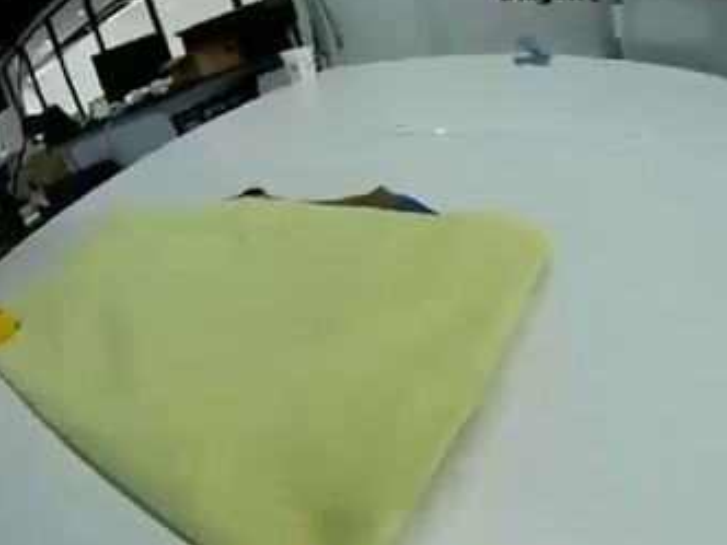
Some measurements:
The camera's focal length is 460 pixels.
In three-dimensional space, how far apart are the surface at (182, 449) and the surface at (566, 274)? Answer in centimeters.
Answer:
19.2 cm.
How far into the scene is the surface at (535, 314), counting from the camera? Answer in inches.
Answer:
7.6 in.
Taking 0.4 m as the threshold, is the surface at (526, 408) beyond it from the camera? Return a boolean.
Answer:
False
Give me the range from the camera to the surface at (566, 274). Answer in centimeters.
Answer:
21.5 cm.
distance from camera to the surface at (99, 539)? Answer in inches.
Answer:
5.2 in.
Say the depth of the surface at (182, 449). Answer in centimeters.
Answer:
16.1 cm.
